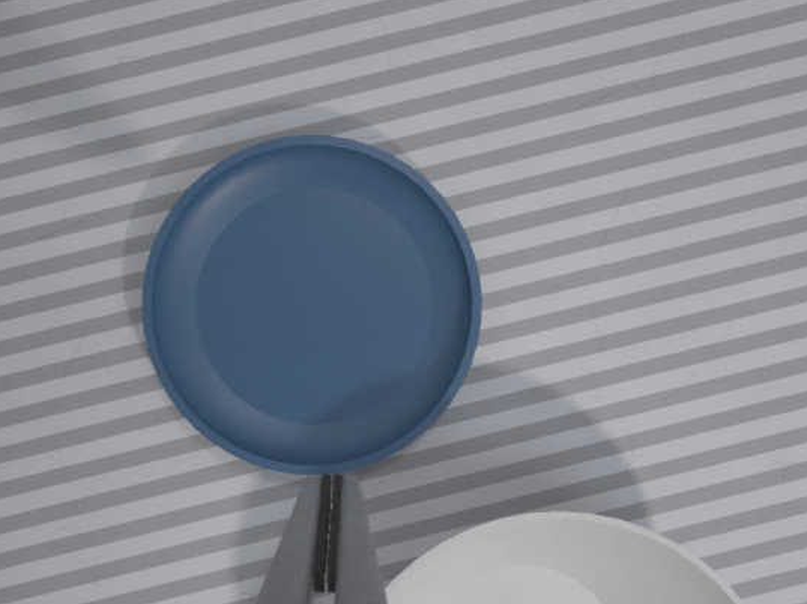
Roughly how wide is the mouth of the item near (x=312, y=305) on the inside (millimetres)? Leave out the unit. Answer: 127
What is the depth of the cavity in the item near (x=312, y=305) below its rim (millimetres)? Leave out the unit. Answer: 11
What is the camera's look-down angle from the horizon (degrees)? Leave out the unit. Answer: 86
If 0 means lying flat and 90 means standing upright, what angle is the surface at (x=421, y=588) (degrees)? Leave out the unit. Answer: 53
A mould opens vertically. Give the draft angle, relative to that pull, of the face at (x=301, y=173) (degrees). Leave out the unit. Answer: 65
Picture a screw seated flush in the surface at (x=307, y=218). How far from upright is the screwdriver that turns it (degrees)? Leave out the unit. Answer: 0
